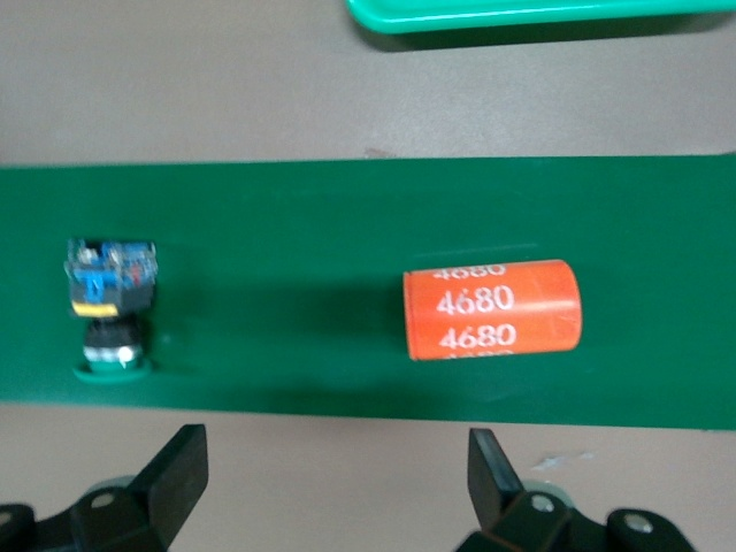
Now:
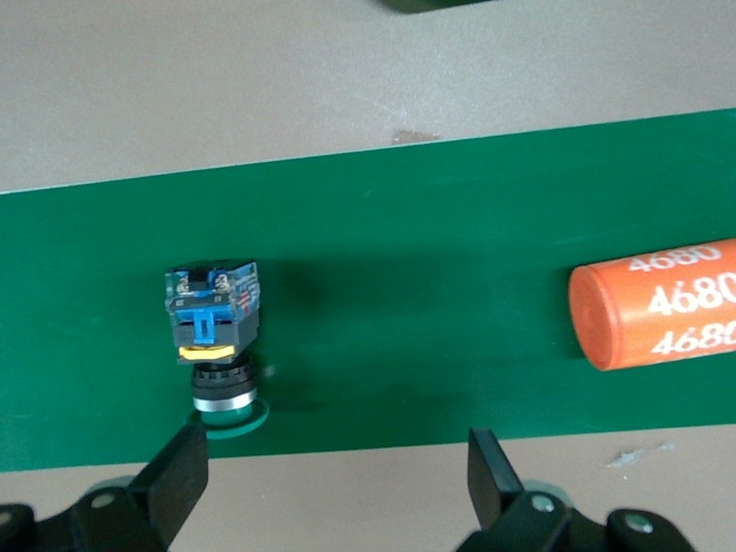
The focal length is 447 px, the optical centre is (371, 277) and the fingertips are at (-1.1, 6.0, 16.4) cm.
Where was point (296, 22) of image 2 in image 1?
[293, 49]
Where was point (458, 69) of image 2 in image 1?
[424, 102]
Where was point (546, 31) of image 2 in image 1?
[501, 78]
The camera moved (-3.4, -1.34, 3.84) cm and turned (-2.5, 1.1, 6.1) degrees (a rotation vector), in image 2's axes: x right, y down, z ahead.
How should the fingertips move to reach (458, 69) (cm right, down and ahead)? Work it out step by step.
In image 1: (424, 102)
Lens distortion: small
Corrected for the turn = (424, 102) rotated by (2.5, -1.1, -6.1) degrees = (396, 75)
Shift in x = 396 − 458 = -62 px
Pixels from centre = 396 − 371 = 25 px
Depth = (focal length × move right − pixels from centre × move ahead) ÷ shift = (447 × (-3.4) − 25 × 3.84) ÷ (-62) = (-1519.8 − 96) ÷ (-62) = -1615.8 ÷ (-62) = 26.1 cm
Right of the camera ≈ 5.1 cm
Down from the camera ≈ -12.3 cm
Offset = (right, down, depth) − fingertips = (5.1, -12.3, 26.1) − (-1.1, 6.0, 16.4) = (6.2, -18.3, 9.7) cm
Would the fingertips close on that exact spot? no
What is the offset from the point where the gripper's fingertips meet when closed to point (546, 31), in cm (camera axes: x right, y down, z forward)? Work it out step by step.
In image 1: (501, 78)
Lens distortion: small
Corrected for the turn = (501, 78) rotated by (2.5, -1.1, -6.1) degrees = (471, 43)
Shift in x = 471 − 546 = -75 px
Pixels from centre = 471 − 371 = 100 px
Depth = (focal length × move right − pixels from centre × move ahead) ÷ shift = (447 × (-3.4) − 100 × 3.84) ÷ (-75) = (-1519.8 − 384) ÷ (-75) = -1903.8 ÷ (-75) = 25.4 cm
Right of the camera ≈ 10.1 cm
Down from the camera ≈ -14.2 cm
Offset = (right, down, depth) − fingertips = (10.1, -14.2, 25.4) − (-1.1, 6.0, 16.4) = (11.2, -20.2, 9.0) cm
Would the fingertips close on that exact spot? no
